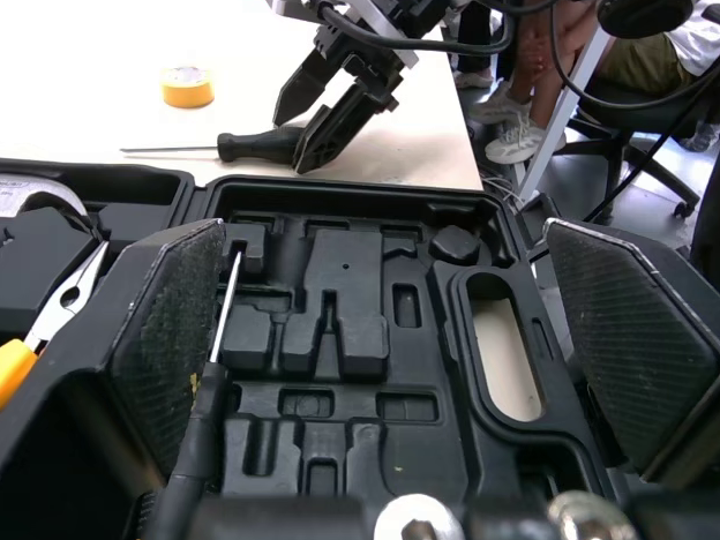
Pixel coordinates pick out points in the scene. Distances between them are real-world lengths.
* **dist the spot at pixel x=436, y=299 to the spot at pixel x=205, y=157:** 20 centimeters.
* **Euclidean distance the spot at pixel x=428, y=211 to the spot at pixel x=290, y=430:** 16 centimeters.
* **range to the spot at pixel x=290, y=430:** 18 centimeters.
* **range to the spot at pixel x=436, y=299:** 24 centimeters.
* **depth of the spot at pixel x=253, y=335:** 21 centimeters.
